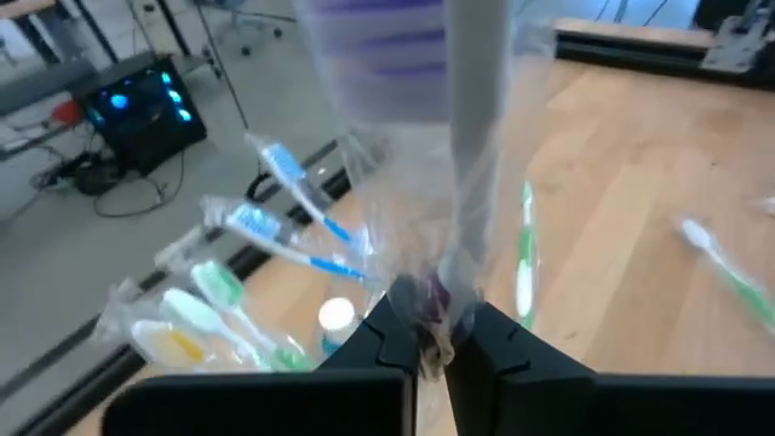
### What depth does the camera see the toothbrush @ (x=698, y=235) at?
~35.3 centimeters.

### Would you need to slide right to line up with the toothbrush @ (x=698, y=235)?
Yes.

